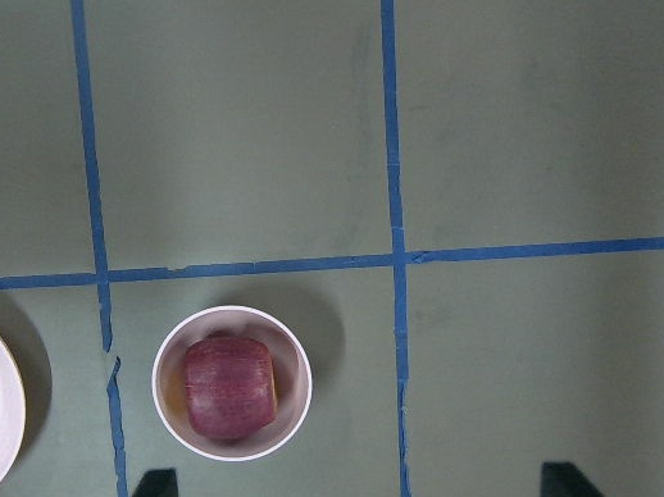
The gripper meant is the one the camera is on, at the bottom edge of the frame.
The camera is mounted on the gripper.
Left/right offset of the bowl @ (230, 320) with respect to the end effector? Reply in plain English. Relative to the jaws, the side-to-side position of the bowl @ (230, 320) is 0.079 metres left.
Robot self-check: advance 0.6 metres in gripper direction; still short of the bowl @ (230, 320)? No.
